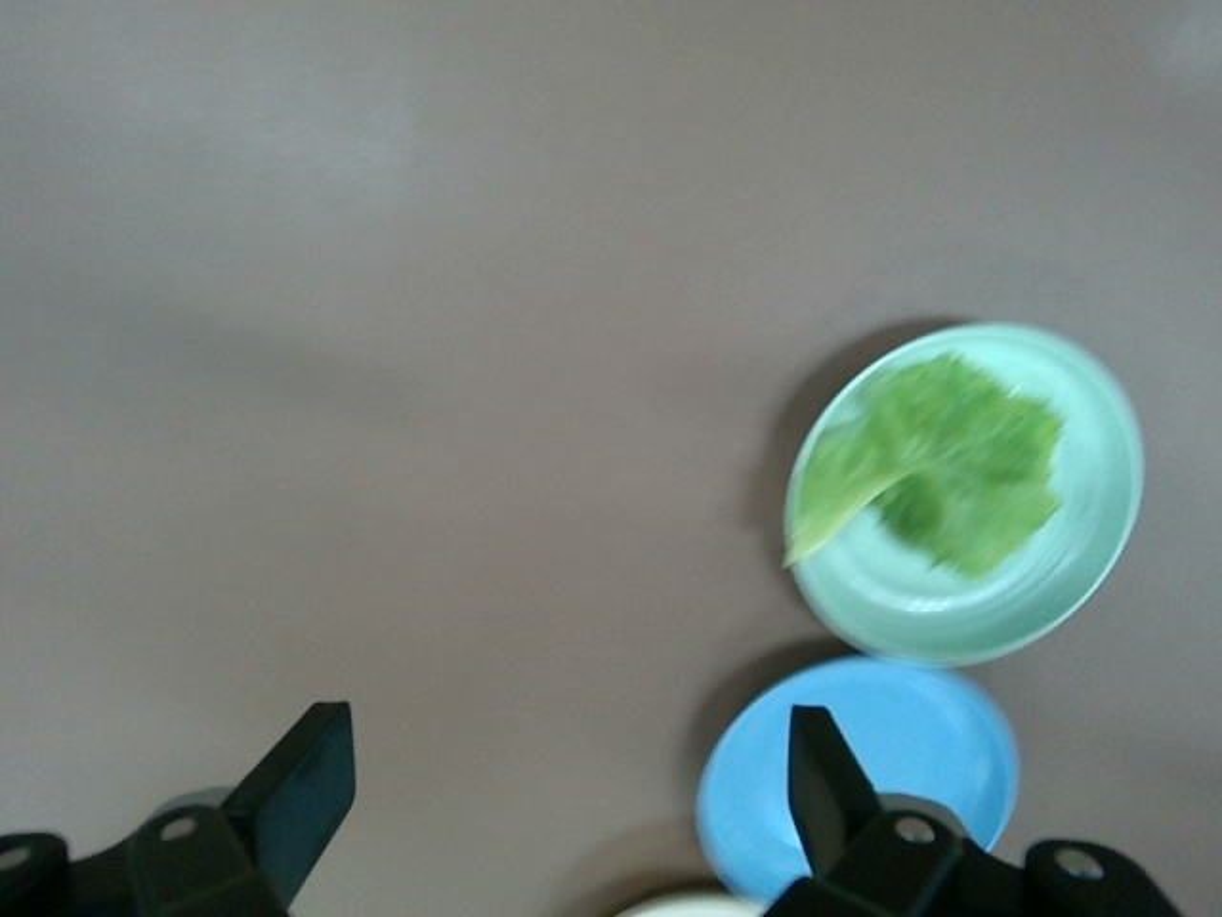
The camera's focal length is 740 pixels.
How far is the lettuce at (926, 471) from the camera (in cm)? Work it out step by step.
Real size ≈ 11.1 cm
Endpoints: (920, 551), (935, 358)
Size in the image = √((935 − 920)² + (551 − 358)²) = 194 px
Depth = focal length × real size / size in the image = 740 × 11.1 / 194 = 42.3 cm
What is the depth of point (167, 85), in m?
0.37
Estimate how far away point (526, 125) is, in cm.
38.0
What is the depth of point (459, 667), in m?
0.46
